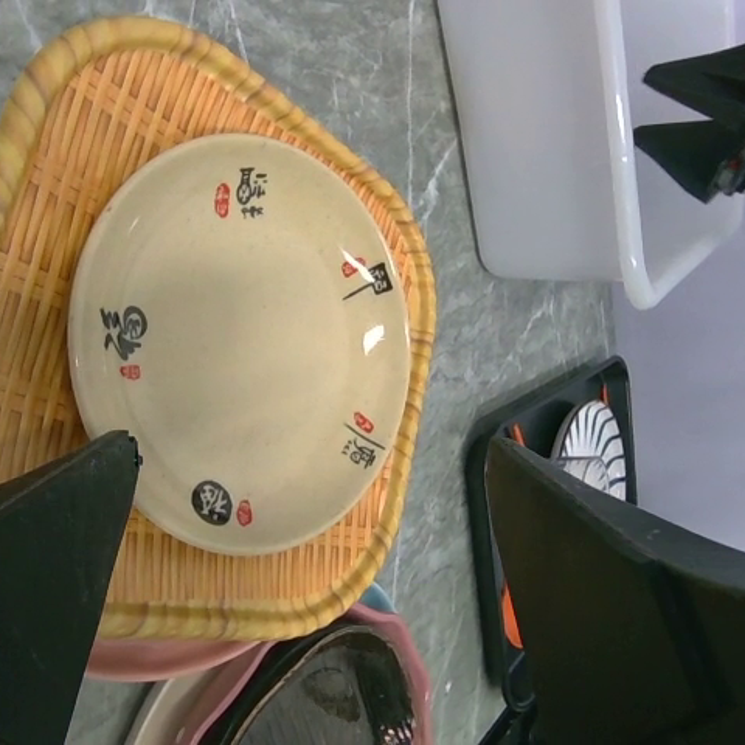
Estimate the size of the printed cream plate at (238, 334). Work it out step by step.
Physical span: about 14.6 cm
Edges: (239, 135), (239, 553)
Apparent span = 553 - 135 = 418 px
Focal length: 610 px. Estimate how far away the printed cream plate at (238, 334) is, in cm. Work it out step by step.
Distance = focal length * physical span / apparent span = 610 * 14.6 / 418 = 21.3 cm
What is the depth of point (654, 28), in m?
0.624
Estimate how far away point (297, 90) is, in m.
0.334
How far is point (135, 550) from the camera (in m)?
0.194
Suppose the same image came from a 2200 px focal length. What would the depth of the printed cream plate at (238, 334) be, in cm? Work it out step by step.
Distance = focal length * physical span / apparent span = 2200 * 14.6 / 418 = 76.8 cm
